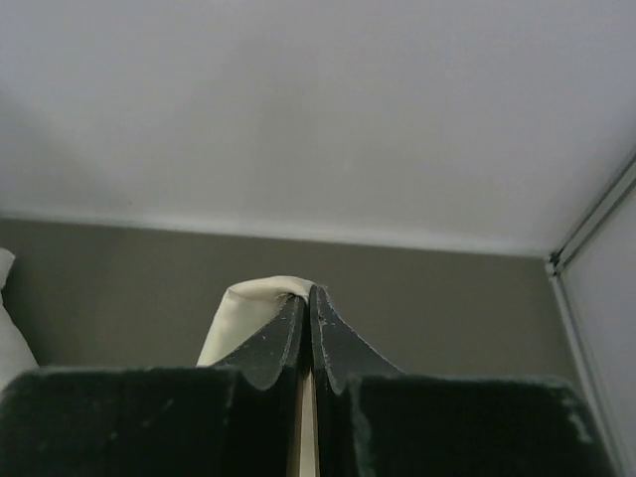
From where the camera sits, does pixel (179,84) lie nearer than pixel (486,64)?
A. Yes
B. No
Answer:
B
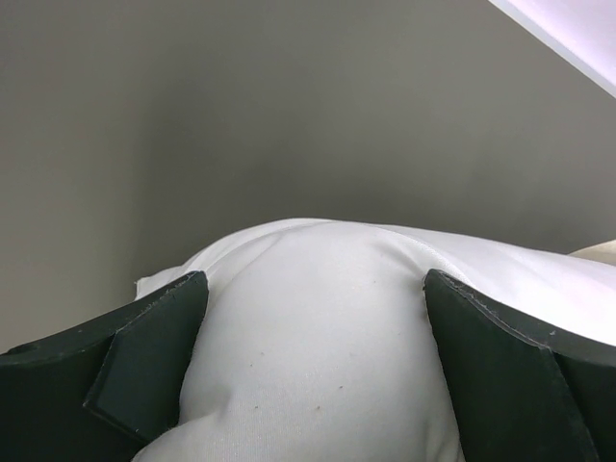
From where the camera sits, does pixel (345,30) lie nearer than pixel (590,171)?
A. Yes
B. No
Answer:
A
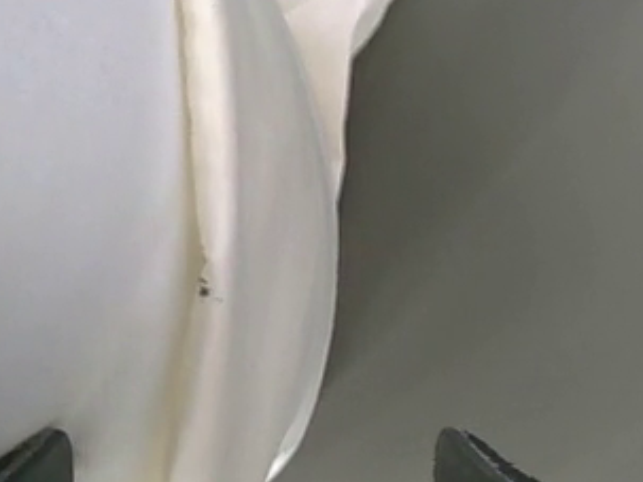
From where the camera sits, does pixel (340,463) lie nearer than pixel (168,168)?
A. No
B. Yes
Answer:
A
